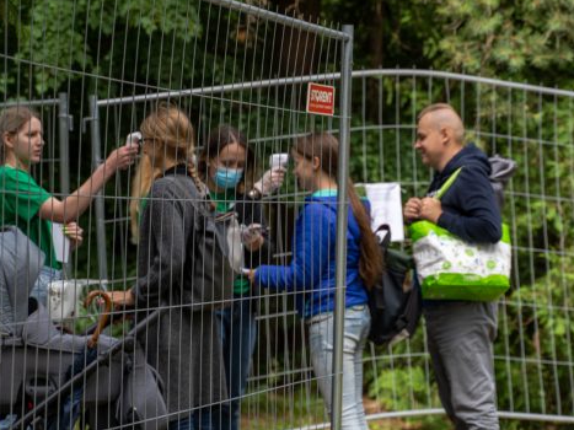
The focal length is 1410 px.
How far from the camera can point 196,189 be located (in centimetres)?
477

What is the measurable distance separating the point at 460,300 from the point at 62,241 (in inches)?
145

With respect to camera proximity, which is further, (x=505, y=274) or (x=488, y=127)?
(x=488, y=127)

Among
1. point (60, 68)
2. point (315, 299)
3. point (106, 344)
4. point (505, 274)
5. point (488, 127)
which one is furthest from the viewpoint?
point (488, 127)

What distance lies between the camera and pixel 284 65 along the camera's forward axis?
5.42m

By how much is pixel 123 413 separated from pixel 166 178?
791 millimetres

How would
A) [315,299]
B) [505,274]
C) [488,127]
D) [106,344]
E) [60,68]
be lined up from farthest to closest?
1. [488,127]
2. [505,274]
3. [315,299]
4. [106,344]
5. [60,68]

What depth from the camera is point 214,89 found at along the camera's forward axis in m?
4.76

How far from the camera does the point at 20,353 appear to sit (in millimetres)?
4314

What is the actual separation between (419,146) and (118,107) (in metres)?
3.33

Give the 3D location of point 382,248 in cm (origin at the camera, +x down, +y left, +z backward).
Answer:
(17, -49, -723)

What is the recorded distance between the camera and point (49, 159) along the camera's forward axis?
3956 mm

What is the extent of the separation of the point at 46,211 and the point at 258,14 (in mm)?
1545

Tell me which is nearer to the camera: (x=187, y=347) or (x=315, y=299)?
(x=187, y=347)

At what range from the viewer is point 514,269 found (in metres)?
10.1

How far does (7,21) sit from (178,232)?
1129 millimetres

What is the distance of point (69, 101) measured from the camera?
4.02 metres

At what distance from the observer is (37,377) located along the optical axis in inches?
171

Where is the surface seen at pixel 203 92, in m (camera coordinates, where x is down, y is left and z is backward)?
(-0.40, 0.28, -4.69)

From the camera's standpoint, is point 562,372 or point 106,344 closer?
point 106,344

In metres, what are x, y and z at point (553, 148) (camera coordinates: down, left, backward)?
(-0.47, -1.87, -9.93)

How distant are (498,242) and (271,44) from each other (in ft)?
7.79

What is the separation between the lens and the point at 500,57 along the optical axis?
1069 centimetres
